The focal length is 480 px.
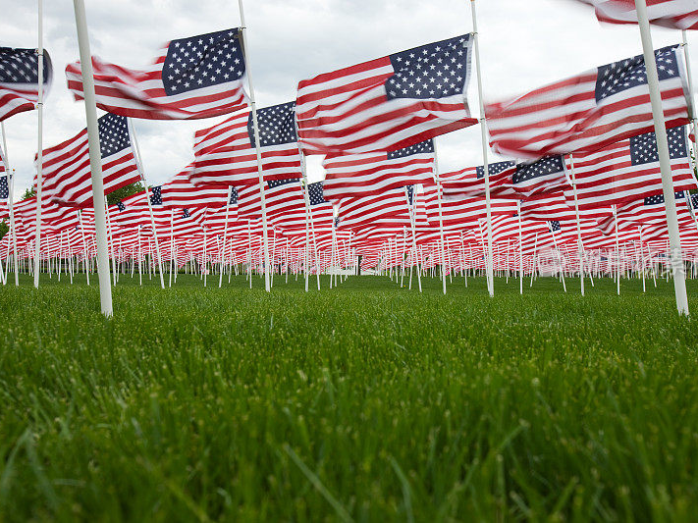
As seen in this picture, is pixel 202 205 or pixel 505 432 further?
pixel 202 205

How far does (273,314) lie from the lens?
4.97 meters

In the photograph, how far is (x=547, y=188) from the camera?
13756 millimetres

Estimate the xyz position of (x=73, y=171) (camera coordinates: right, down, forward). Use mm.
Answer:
(-8267, -2709, 14513)

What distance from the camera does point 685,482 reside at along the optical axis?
3.67 ft

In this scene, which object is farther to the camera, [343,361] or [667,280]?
[667,280]

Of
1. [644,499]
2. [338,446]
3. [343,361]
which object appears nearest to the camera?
[644,499]

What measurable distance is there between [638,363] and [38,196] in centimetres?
1454

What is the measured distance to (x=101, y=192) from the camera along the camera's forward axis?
16.2 ft

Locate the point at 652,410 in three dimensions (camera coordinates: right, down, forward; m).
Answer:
(1.04, 0.51, 1.60)

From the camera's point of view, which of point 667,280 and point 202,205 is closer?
point 202,205

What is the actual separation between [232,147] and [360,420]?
1331 cm

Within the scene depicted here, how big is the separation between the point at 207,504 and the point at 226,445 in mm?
251

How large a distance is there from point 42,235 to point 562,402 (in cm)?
4807

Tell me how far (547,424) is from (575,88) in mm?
10290

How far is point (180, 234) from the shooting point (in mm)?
31070

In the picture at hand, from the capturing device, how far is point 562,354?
302cm

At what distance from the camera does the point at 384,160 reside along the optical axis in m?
15.6

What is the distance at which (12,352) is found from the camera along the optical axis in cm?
283

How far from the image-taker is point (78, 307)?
18.7 feet

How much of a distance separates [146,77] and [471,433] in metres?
10.3

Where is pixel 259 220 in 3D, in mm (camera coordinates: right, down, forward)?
(-4750, -2197, 25504)

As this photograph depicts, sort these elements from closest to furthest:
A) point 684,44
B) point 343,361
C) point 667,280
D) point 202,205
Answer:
point 343,361, point 684,44, point 202,205, point 667,280
